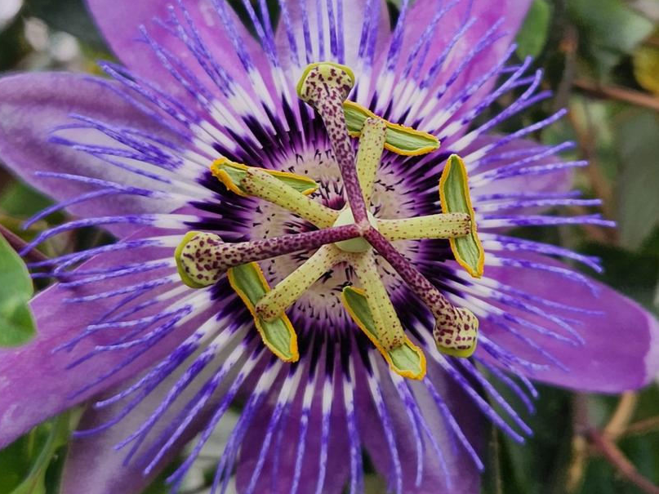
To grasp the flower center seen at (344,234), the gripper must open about 3 cm.
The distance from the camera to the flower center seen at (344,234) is 14 cm.
